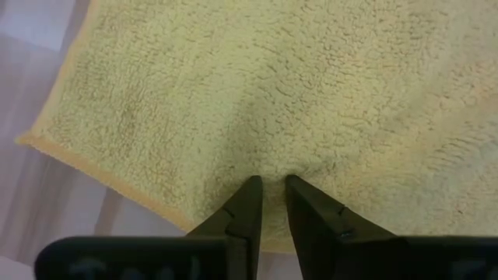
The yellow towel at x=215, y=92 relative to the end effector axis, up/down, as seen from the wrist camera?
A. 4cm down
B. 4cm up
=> B.
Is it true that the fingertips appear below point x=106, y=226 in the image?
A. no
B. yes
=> A.
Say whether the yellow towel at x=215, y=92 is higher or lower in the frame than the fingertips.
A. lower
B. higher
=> B.
